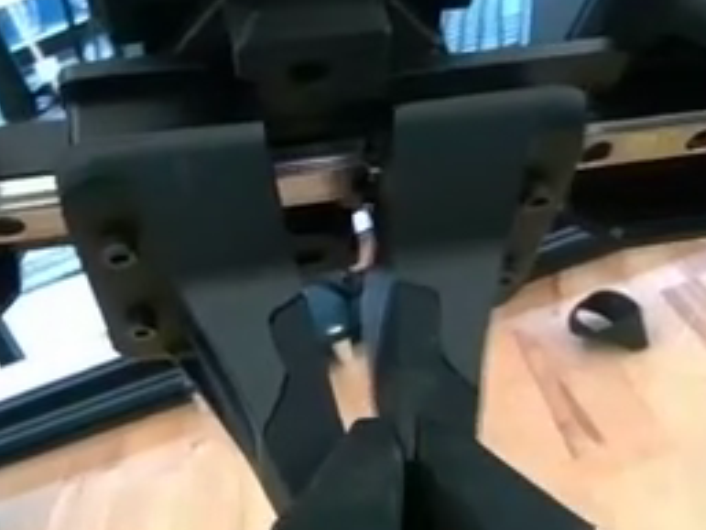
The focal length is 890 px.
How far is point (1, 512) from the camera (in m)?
0.62
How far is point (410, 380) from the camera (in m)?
0.12
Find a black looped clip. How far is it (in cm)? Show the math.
Position in the image: (611, 314)
Edge pixels: (570, 321), (644, 321)
Apparent size = 644 − 570 = 74 px
Real size ≈ 4.6 cm
Distance from the camera = focal length × real size ÷ apparent size = 890 × 4.6 ÷ 74 = 55.3 cm
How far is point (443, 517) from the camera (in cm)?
8.3
